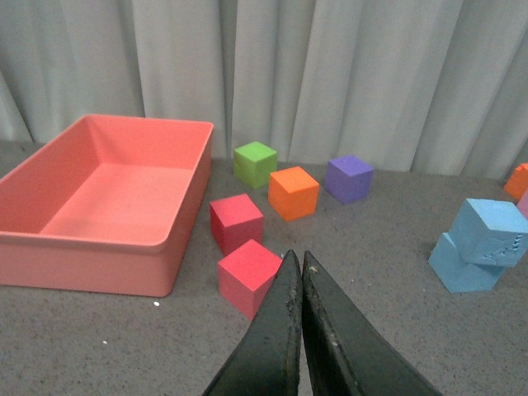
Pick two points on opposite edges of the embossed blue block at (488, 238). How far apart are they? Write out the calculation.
Physical size ≈ 7.9 cm
Edge pixels: (486, 264), (491, 200)
Apparent size = √((491 - 486)² + (264 - 200)²) = 64 px
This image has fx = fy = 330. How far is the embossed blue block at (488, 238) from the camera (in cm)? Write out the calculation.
Depth = focal length × physical size / apparent size = 330 × 7.9 / 64 = 40.7 cm
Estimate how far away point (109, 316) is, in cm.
38.2
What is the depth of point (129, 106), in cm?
67.2
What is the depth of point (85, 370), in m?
0.330
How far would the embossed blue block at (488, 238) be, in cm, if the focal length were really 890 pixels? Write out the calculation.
Depth = focal length × physical size / apparent size = 890 × 7.9 / 64 = 109.9 cm
